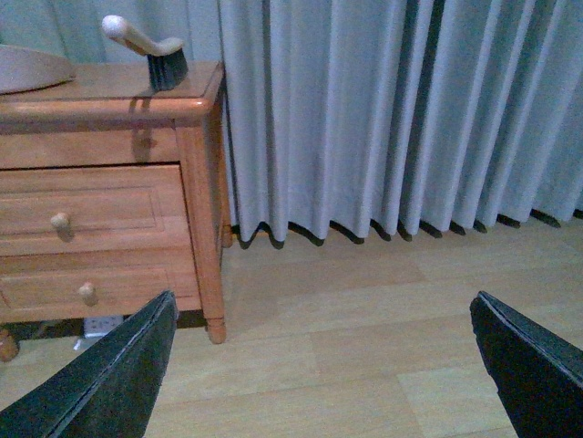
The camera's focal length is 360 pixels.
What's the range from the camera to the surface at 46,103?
19.1 in
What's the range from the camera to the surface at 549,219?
46.8 in
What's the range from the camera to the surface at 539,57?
33.2 in
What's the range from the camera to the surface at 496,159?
39.6 in
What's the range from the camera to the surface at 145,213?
22.3 in
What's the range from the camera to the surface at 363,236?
41.2 in
